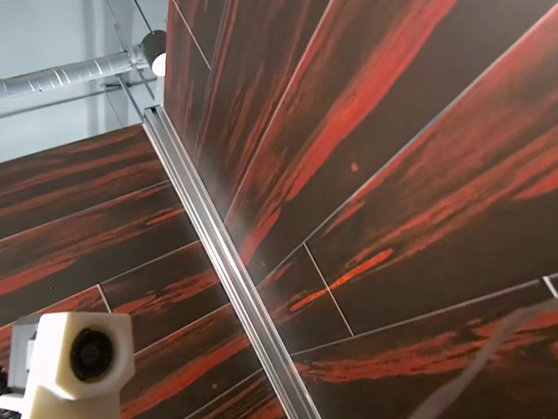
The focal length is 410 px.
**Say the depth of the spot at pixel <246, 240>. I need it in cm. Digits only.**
62.6

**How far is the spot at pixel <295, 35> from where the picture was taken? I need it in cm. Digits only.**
37.8

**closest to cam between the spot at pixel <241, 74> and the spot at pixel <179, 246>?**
spot at pixel <241, 74>

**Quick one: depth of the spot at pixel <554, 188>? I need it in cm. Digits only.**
24.2

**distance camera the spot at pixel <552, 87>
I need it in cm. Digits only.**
23.1

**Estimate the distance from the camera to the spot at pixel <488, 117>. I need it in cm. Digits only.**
26.1

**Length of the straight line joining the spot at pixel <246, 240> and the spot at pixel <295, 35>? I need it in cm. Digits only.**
31.6

